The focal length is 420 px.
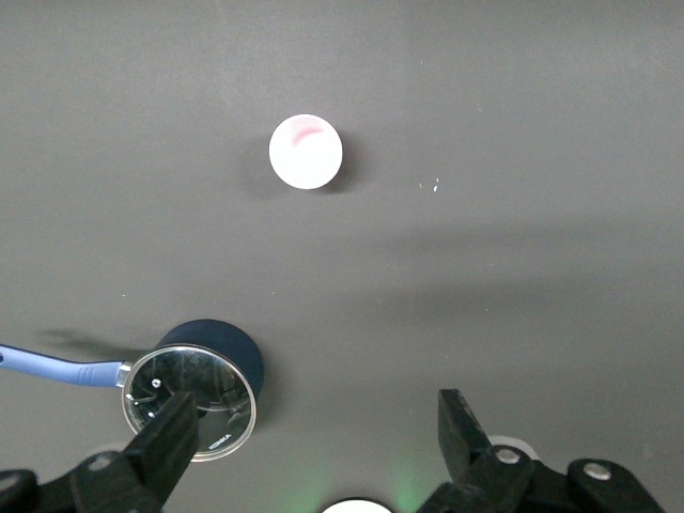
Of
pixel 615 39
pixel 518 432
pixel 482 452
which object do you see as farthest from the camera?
pixel 518 432

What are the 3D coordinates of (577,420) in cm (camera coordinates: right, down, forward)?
(34.8, 23.9, 61.5)

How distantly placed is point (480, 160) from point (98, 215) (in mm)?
492

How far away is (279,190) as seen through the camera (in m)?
0.523

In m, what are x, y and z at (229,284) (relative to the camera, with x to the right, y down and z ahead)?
(-0.157, 0.032, 0.561)

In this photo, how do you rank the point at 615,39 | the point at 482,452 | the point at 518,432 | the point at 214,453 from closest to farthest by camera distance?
the point at 482,452 → the point at 615,39 → the point at 214,453 → the point at 518,432

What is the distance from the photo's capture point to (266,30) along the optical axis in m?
0.468

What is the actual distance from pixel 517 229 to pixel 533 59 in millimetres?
200

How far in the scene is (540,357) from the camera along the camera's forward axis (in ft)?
1.923

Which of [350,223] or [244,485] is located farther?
[244,485]

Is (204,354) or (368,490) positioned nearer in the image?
(204,354)

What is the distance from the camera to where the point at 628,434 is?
0.621 metres

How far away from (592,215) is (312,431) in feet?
1.625

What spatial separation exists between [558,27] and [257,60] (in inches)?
13.51

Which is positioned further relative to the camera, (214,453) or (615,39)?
(214,453)

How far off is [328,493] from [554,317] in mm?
443

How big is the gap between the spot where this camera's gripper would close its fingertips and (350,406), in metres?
0.477

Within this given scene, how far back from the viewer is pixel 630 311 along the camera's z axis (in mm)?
562

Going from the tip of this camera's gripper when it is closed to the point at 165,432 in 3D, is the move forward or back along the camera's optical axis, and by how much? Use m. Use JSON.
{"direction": "back", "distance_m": 0.040}

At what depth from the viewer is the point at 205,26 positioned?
1.536ft

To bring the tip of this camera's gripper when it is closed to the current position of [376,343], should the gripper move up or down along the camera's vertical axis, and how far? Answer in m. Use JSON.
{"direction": "down", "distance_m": 0.054}

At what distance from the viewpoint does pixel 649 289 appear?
1.811 ft

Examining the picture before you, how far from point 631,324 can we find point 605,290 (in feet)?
0.221

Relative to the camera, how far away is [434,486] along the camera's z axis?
2.152 ft

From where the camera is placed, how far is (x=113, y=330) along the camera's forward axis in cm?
58.4

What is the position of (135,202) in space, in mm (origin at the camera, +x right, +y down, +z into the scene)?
(-271, -75, 530)

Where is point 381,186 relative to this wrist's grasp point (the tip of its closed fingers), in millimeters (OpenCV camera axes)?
(55, -156, 355)
